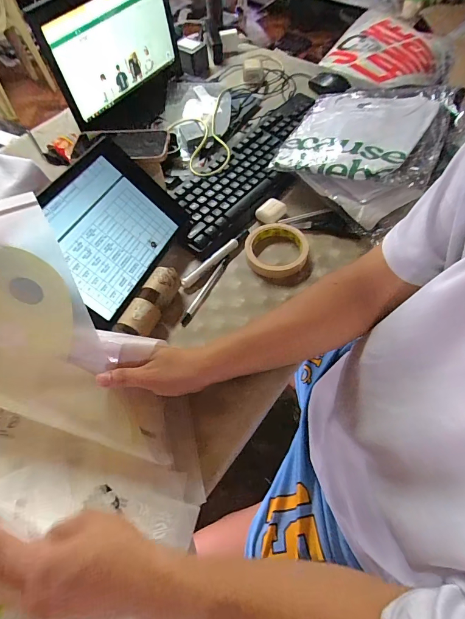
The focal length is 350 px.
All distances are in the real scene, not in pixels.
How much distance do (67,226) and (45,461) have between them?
0.277 m

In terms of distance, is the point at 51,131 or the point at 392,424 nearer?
the point at 392,424

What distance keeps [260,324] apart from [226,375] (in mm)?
72

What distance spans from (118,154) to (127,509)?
0.460 meters

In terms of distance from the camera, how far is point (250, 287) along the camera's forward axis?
519mm

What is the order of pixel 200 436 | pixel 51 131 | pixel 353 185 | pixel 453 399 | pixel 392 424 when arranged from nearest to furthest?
pixel 453 399
pixel 392 424
pixel 200 436
pixel 353 185
pixel 51 131

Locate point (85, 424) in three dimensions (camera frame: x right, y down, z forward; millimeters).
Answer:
(-155, 121, 367)

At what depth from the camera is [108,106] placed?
28.27 inches

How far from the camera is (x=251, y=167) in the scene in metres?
0.625

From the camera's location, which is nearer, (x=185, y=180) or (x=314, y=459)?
(x=314, y=459)

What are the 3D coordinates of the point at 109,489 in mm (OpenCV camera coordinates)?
(-129, 191, 366)

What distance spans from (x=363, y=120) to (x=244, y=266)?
1.083ft

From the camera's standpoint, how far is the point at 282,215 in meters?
0.582

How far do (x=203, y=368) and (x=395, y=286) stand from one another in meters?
0.234

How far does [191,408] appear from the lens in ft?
1.325

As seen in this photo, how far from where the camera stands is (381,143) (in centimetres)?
54.2

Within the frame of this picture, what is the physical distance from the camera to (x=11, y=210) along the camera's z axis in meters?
0.381

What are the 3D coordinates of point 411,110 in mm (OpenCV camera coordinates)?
(303, -336, 586)

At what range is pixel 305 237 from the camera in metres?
0.548

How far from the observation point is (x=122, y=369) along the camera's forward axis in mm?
362

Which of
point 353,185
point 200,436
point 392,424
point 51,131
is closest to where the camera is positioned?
point 392,424

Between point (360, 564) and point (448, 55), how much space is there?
143.9cm

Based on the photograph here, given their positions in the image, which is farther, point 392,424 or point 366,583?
point 392,424
